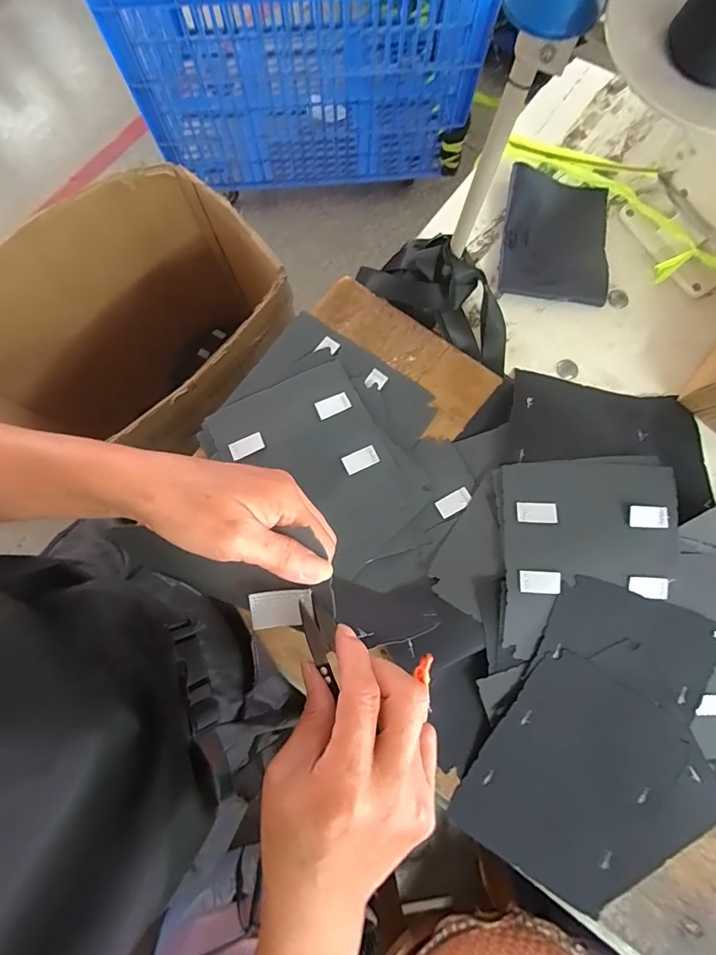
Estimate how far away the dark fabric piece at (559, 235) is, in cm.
54.4
